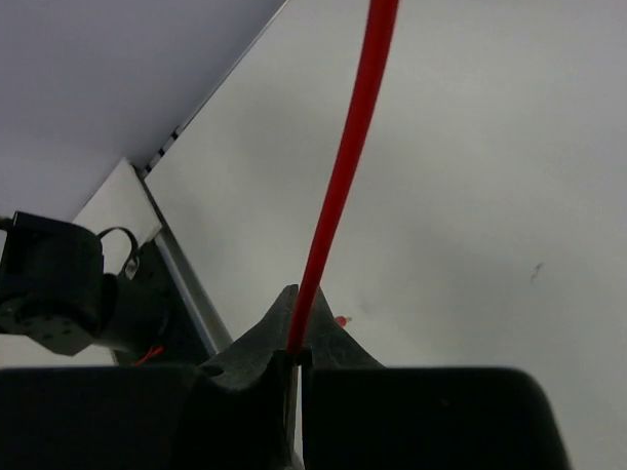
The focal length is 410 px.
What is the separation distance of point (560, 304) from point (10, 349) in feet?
2.112

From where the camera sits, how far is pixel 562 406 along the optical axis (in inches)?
7.62

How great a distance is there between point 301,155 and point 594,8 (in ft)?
0.783

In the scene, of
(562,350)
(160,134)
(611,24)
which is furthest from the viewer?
(160,134)

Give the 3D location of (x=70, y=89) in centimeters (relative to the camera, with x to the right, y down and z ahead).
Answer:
(-30.0, -17.9, 50.1)

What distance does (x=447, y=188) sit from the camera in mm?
277

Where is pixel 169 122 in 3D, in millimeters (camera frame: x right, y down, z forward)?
(-207, -162, 586)

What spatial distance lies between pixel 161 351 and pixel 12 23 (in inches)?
15.41

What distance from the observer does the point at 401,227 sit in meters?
0.285

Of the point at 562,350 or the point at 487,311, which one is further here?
the point at 487,311

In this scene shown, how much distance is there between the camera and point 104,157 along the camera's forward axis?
1.863 ft

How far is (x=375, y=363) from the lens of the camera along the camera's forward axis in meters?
0.078

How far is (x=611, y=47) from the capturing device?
0.823 feet

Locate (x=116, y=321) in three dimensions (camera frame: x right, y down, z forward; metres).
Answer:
(-0.163, 0.072, 0.334)

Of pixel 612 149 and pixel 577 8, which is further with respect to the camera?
pixel 577 8

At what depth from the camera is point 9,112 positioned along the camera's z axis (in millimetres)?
484

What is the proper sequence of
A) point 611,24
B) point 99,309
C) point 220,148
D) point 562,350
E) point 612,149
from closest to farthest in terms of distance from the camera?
1. point 562,350
2. point 612,149
3. point 611,24
4. point 99,309
5. point 220,148

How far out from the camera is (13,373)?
0.034m

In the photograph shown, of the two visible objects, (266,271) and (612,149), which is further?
(266,271)

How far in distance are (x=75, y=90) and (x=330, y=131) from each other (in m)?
0.353

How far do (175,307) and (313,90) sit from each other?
0.247m

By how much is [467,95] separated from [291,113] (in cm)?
17.4

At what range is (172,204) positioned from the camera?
1.524ft
